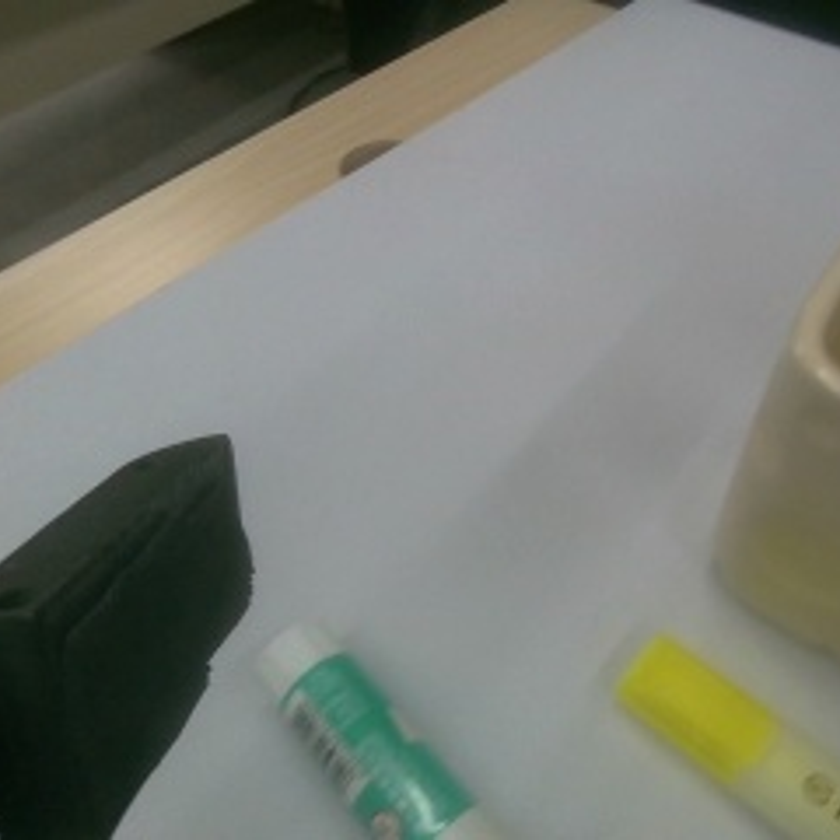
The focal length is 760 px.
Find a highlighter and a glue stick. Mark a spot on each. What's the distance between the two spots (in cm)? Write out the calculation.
Highlighter: at (775, 771), depth ≈ 20.0 cm
Glue stick: at (404, 796), depth ≈ 18.9 cm
Offset in the image plane ≈ 9.7 cm
Depth offset = 20.0 - 18.9 = 1.1 cm
Total distance = √(offset in the image plane² + depth offset²) = √(9.7² + 1.1²) = 9.8 cm
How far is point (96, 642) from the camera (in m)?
0.063
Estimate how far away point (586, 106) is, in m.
0.430
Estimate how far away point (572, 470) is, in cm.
27.7
